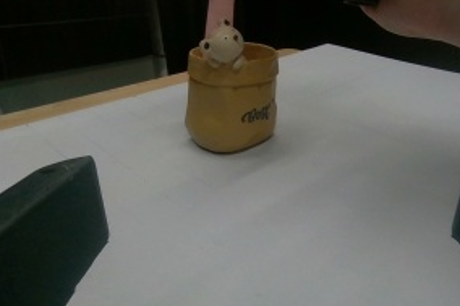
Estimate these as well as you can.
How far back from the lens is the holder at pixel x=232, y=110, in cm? 28.7 centimetres
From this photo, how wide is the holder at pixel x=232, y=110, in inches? 2.9 inches
